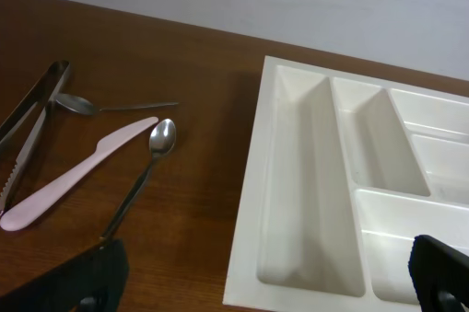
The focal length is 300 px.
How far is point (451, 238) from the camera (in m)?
0.29
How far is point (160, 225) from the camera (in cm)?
25.1
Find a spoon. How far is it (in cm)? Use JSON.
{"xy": [162, 138], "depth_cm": 30.7}
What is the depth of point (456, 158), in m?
0.36
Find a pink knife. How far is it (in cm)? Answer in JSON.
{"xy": [27, 211], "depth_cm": 23.1}
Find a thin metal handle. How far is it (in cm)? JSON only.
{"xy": [125, 205], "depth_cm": 25.8}
